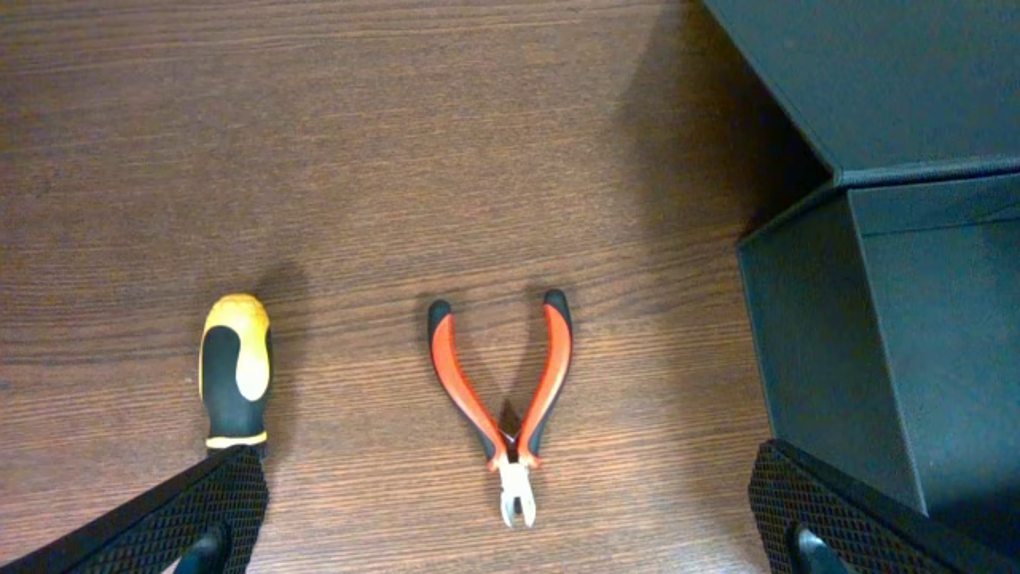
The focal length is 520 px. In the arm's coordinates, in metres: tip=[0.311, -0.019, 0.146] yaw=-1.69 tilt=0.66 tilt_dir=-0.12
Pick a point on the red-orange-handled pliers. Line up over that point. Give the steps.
Red-orange-handled pliers: at (512, 452)
Where the gripper would land: (506, 427)
Offset right in the image ≈ 0.002 m
Offset up in the image ≈ -0.011 m
Image right, in the arm's axes = (cos(yaw), sin(yaw)) = (cos(-1.69), sin(-1.69)) = (-0.119, -0.993)
Image up, in the arm's axes = (-sin(yaw), cos(yaw)) = (0.993, -0.119)
Move = offset right * image right + offset up * image up = 0.002 * (-0.119, -0.993) + (-0.011) * (0.993, -0.119) = (-0.011, -0.001) m
New position = tip + move = (0.311, -0.019) + (-0.011, -0.001) = (0.300, -0.020) m
Distance to move = sqrt((-0.011)^2 + (-0.001)^2) = 0.011 m
Lined up before moving (within 0.02 m)? 0.011 < 0.02, so yes
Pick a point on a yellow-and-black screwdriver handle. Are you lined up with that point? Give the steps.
Yellow-and-black screwdriver handle: at (235, 356)
Where the gripper would land: (506, 427)
Offset right in the image ≈ -0.117 m
Offset up in the image ≈ 0.029 m
Image right, in the arm's axes = (cos(yaw), sin(yaw)) = (cos(-1.69), sin(-1.69)) = (-0.119, -0.993)
Image up, in the arm's axes = (-sin(yaw), cos(yaw)) = (0.993, -0.119)
Move = offset right * image right + offset up * image up = -0.117 * (-0.119, -0.993) + 0.029 * (0.993, -0.119) = (0.043, 0.113) m
New position = tip + move = (0.311, -0.019) + (0.043, 0.113) = (0.354, 0.094) m
Distance to move = sqrt(0.043^2 + 0.113^2) = 0.121 m
Lined up (within 0.02 m)? 0.121 >= 0.02, so no
